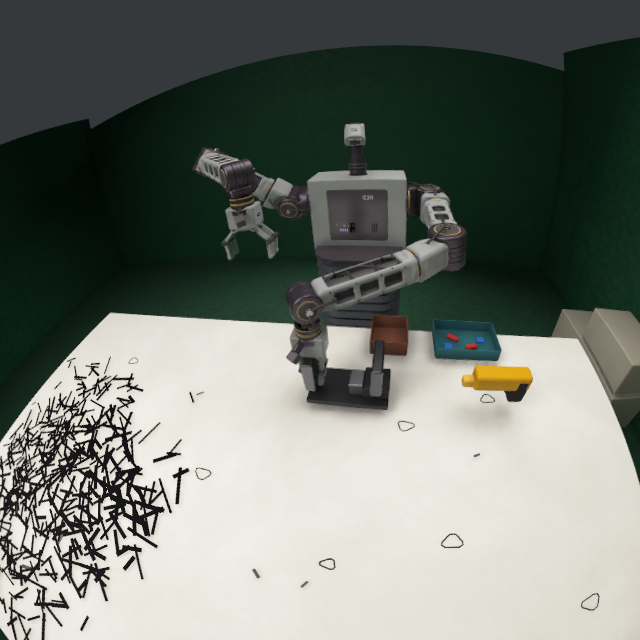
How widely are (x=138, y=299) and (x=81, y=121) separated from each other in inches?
110.68

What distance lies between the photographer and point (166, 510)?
1.848 feet

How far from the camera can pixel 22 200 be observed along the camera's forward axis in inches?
81.90

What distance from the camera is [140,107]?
8.171 feet

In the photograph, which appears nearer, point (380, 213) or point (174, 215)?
point (380, 213)

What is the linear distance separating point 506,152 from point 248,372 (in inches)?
115.07

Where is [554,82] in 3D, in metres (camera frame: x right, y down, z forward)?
(2.185, -2.213, 1.557)

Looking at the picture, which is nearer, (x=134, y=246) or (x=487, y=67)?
(x=487, y=67)

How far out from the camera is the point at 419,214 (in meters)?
0.98

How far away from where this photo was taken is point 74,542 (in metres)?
0.44

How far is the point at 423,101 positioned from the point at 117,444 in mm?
3120

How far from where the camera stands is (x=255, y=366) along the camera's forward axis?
0.95 meters

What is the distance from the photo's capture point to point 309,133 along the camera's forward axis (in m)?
2.51

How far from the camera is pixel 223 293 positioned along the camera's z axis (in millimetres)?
2884

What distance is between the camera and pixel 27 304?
2.37 meters

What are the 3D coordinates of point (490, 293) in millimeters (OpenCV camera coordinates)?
(1560, -243, 2452)

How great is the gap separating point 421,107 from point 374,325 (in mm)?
2332

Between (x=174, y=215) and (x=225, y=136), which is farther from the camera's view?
(x=174, y=215)

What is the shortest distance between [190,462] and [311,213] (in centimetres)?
89.3

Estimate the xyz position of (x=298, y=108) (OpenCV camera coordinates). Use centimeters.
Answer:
(-20.4, -200.4, 236.7)

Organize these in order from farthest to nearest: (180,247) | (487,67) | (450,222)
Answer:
(180,247), (487,67), (450,222)

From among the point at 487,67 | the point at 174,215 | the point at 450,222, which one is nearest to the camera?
the point at 450,222

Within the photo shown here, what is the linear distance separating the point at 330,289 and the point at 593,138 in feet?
9.00
